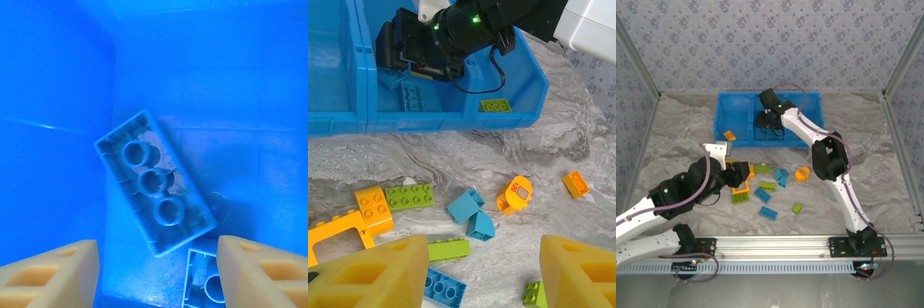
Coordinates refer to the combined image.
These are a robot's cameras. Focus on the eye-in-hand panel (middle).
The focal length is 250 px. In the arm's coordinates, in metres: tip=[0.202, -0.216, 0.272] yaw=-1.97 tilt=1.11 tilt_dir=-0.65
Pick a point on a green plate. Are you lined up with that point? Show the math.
Green plate: pixel (410, 196)
Spot straight below the gripper: (384, 301)
Gap right in the picture: about 0.006 m
Gap up in the picture: about 0.126 m
Picture right, in the arm's axes = (cos(yaw), sin(yaw)) = (cos(-1.97), sin(-1.97)) = (-0.389, -0.921)
Picture up, in the arm's axes = (-sin(yaw), cos(yaw)) = (0.921, -0.389)
Move = gap right * picture right + gap up * picture up = 0.006 * (-0.389, -0.921) + 0.126 * (0.921, -0.389) = (0.114, -0.055) m
Target = tip + move = (0.202, -0.216) + (0.114, -0.055) = (0.316, -0.271) m
Length of the move = sqrt(0.114^2 + (-0.055)^2) = 0.127 m
Lined up (within 0.02 m)? 0.127 >= 0.02, so no
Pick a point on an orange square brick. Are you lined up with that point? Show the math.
Orange square brick: pixel (375, 208)
Spot straight below the gripper: (384, 301)
Gap right in the picture: about -0.035 m
Gap up in the picture: about 0.097 m
Picture right, in the arm's axes = (cos(yaw), sin(yaw)) = (cos(-1.97), sin(-1.97)) = (-0.389, -0.921)
Picture up, in the arm's axes = (-sin(yaw), cos(yaw)) = (0.921, -0.389)
Move = gap right * picture right + gap up * picture up = -0.035 * (-0.389, -0.921) + 0.097 * (0.921, -0.389) = (0.103, -0.005) m
Target = tip + move = (0.202, -0.216) + (0.103, -0.005) = (0.305, -0.221) m
Length of the move = sqrt(0.103^2 + (-0.005)^2) = 0.103 m
Lined up (within 0.02 m)? 0.103 >= 0.02, so no
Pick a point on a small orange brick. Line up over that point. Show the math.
Small orange brick: pixel (575, 183)
Spot straight below the gripper: (384, 301)
Gap right in the picture: about 0.314 m
Gap up in the picture: about 0.211 m
Picture right, in the arm's axes = (cos(yaw), sin(yaw)) = (cos(-1.97), sin(-1.97)) = (-0.389, -0.921)
Picture up, in the arm's axes = (-sin(yaw), cos(yaw)) = (0.921, -0.389)
Move = gap right * picture right + gap up * picture up = 0.314 * (-0.389, -0.921) + 0.211 * (0.921, -0.389) = (0.072, -0.371) m
Target = tip + move = (0.202, -0.216) + (0.072, -0.371) = (0.274, -0.587) m
Length of the move = sqrt(0.072^2 + (-0.371)^2) = 0.378 m
Already lined up (within 0.02 m)? 0.378 >= 0.02, so no
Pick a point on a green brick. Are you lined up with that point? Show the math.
Green brick: pixel (495, 105)
Spot straight below the gripper: (384, 301)
Gap right in the picture: about 0.133 m
Gap up in the picture: about 0.337 m
Picture right, in the arm's axes = (cos(yaw), sin(yaw)) = (cos(-1.97), sin(-1.97)) = (-0.389, -0.921)
Picture up, in the arm's axes = (-sin(yaw), cos(yaw)) = (0.921, -0.389)
Move = gap right * picture right + gap up * picture up = 0.133 * (-0.389, -0.921) + 0.337 * (0.921, -0.389) = (0.259, -0.254) m
Target = tip + move = (0.202, -0.216) + (0.259, -0.254) = (0.461, -0.470) m
Length of the move = sqrt(0.259^2 + (-0.254)^2) = 0.363 m
Lined up (within 0.02 m)? 0.363 >= 0.02, so no
